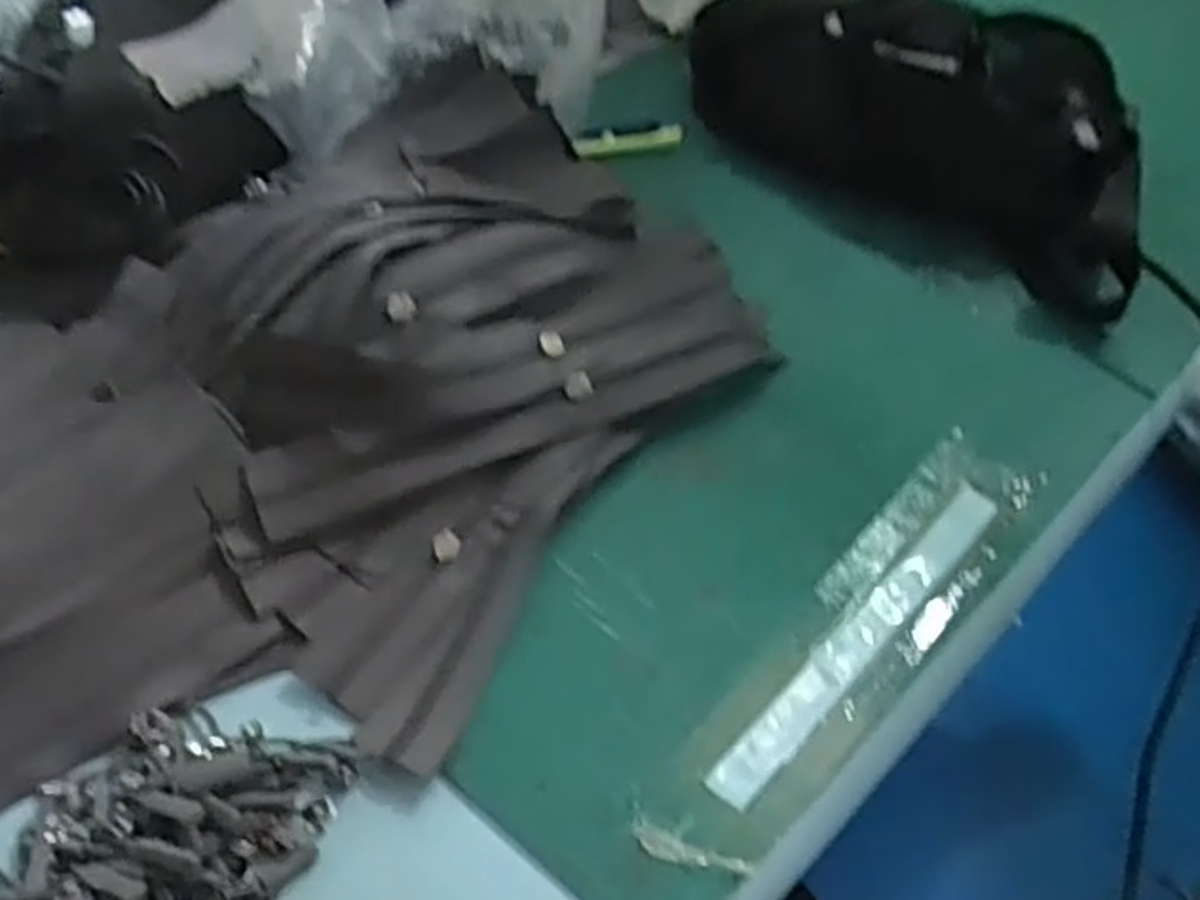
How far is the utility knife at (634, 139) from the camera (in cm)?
67.3
